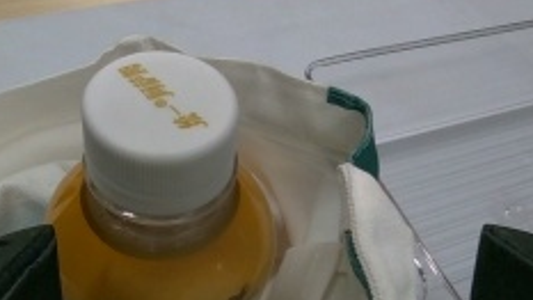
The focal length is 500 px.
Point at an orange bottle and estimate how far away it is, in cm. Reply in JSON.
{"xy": [161, 218], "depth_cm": 9.8}
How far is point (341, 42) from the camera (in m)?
0.376
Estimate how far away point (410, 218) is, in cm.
28.9
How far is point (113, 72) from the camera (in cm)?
9.5
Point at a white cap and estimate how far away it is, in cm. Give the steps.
Location: (158, 97)
Edges: (160, 51), (160, 214)
Apparent size = 214 - 51 = 163 px
Real size ≈ 3.3 cm
Distance from the camera = focal length × real size / apparent size = 500 × 3.3 / 163 = 10.1 cm
